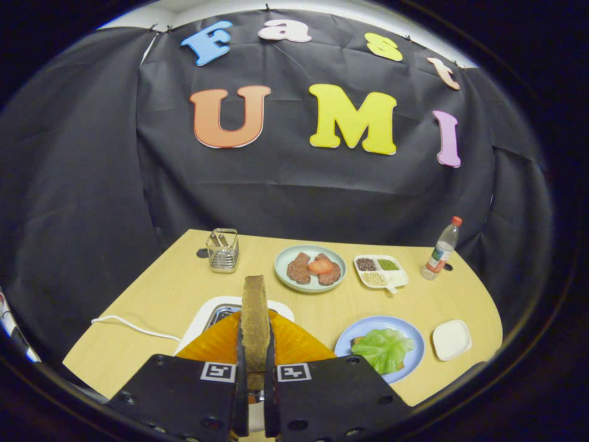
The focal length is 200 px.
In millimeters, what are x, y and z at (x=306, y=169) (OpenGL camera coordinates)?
(51, 227, -744)

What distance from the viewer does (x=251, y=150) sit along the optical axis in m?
0.705

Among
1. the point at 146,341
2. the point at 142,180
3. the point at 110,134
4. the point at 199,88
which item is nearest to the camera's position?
the point at 146,341

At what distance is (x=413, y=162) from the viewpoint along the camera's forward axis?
712 millimetres

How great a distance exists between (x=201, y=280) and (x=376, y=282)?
1.587ft

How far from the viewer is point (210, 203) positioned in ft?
2.502

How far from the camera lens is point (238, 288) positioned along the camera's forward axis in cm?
46.0

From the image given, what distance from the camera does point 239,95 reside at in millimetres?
615

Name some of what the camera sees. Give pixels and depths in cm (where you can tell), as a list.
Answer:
- blue plate (379, 324): 34.5 cm
- toaster (211, 309): 20.7 cm
- wooden table (159, 288): 39.0 cm
- white cord (135, 327)
- bottle (442, 248)
- leafy greens (383, 348): 26.8 cm

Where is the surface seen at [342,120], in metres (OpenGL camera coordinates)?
(0.206, 0.451, -0.667)

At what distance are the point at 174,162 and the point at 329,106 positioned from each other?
680mm

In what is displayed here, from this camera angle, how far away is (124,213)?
0.584 m

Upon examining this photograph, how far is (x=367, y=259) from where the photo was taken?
0.607m

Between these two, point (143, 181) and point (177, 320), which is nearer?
point (177, 320)

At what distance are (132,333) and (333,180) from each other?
33.11 inches

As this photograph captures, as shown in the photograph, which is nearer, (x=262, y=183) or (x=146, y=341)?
(x=146, y=341)

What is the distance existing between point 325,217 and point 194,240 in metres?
0.530

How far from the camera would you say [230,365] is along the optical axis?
59 mm
